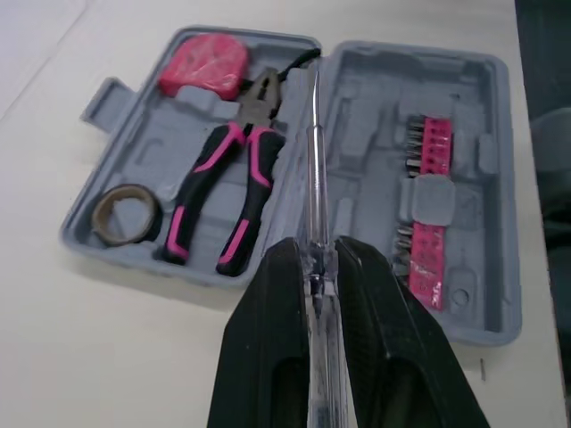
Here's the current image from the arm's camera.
Estimate the true distance between the point at (263, 267) and the point at (12, 148). Tell me briefly. Around 27.6 centimetres, point to point.
How far back is the point at (252, 92) relative to the point at (194, 280), as seen by the camera? Tell me briefly. The point at (252, 92) sits 6.2 centimetres further back.
How far apart, point to point, are the point at (194, 280) and the point at (384, 40)? Tell me briefly. roughly 24.2 centimetres
Is the point at (393, 74) farther from the camera than the point at (263, 267), or is it the other way around? Tell me briefly. The point at (393, 74), I'd say.
